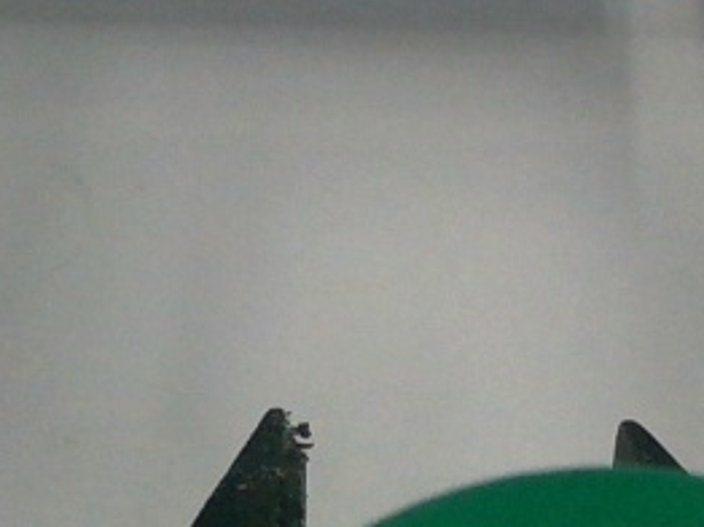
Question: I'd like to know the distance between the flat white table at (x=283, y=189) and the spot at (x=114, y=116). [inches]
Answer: 2.7 in

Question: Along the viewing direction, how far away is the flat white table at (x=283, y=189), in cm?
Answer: 33.5 cm

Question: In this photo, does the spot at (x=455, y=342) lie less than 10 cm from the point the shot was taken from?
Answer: nope

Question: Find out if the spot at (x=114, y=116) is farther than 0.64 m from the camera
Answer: nope

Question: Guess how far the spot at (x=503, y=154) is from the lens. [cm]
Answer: 34.1 cm

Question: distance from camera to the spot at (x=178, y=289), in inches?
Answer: 12.3 in

